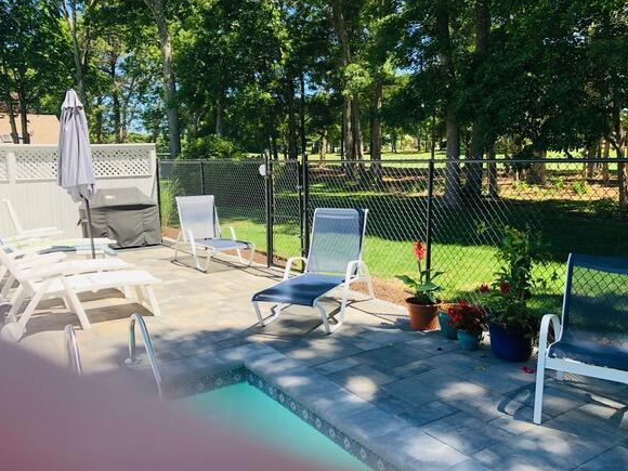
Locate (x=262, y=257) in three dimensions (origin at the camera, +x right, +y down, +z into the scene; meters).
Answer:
(-0.90, 0.38, 9.21)

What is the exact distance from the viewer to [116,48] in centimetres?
3529

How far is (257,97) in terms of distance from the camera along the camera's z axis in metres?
21.6

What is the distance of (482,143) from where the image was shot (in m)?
13.4

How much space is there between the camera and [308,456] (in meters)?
3.37

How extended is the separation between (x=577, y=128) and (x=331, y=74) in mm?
16198

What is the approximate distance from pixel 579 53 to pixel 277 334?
34.4ft

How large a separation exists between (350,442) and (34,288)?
143 inches

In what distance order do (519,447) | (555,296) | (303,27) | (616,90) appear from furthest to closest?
(303,27)
(616,90)
(555,296)
(519,447)

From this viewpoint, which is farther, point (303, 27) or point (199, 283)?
point (303, 27)

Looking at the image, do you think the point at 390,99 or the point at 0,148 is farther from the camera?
the point at 390,99

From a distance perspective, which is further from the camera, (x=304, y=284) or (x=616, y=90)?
(x=616, y=90)

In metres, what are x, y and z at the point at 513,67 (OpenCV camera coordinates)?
(4.57, -3.84, 11.98)

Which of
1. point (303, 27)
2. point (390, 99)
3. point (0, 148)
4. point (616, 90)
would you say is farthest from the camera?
point (303, 27)

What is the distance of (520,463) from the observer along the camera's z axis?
9.21 ft

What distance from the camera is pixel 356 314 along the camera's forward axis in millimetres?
5689

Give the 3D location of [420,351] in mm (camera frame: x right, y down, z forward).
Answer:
(919, 997, 4551)

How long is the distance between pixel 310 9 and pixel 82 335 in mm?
22439

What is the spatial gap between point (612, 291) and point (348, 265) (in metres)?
2.52

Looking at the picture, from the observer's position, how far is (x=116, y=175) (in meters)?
11.2

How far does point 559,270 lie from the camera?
8.23m

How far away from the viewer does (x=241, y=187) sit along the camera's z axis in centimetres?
1864

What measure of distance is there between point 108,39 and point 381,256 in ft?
91.2
